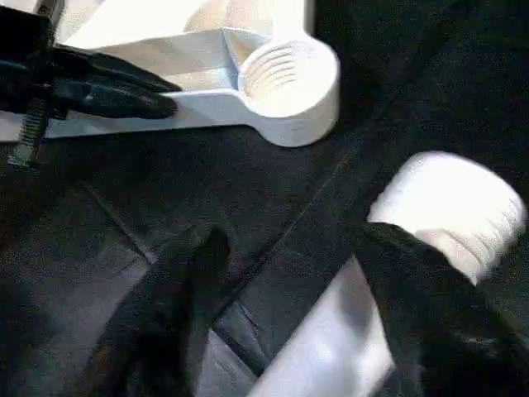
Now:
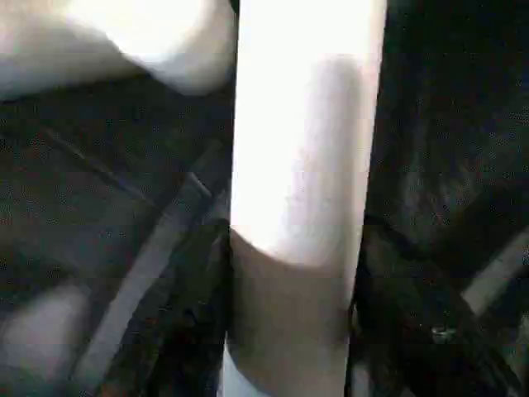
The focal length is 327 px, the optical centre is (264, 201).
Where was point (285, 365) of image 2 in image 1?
out of view
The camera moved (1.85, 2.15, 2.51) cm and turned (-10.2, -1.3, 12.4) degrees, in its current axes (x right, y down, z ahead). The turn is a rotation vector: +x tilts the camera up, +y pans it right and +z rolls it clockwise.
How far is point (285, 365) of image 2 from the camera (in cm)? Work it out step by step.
Match in image 1: out of view, so can't triangulate
Depth by eye ≈ 8.8 cm
